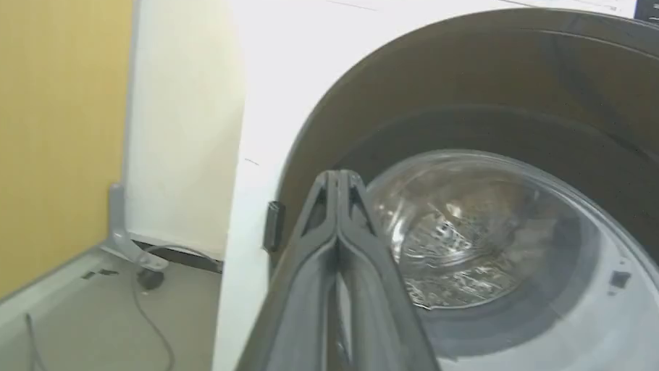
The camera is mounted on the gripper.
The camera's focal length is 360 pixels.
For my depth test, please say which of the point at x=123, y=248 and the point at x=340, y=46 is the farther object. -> Of the point at x=123, y=248 and the point at x=340, y=46, the more distant from the viewpoint is the point at x=123, y=248.
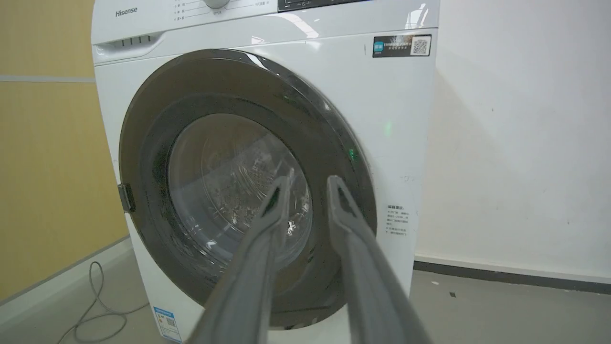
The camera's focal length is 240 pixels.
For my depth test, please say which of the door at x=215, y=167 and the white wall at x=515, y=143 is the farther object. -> Of the door at x=215, y=167 and the white wall at x=515, y=143, the more distant from the viewpoint is the white wall.
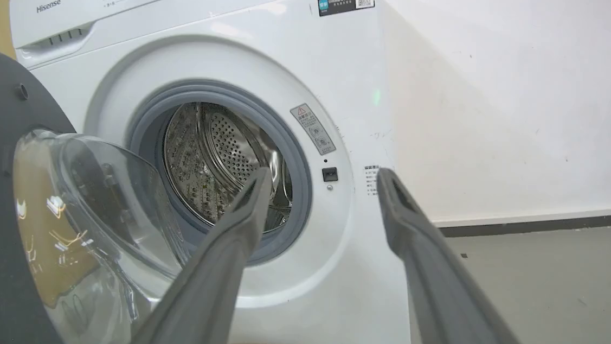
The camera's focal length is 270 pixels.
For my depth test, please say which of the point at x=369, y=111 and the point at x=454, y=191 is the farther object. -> Of the point at x=369, y=111 and the point at x=454, y=191, the more distant from the viewpoint is the point at x=454, y=191.
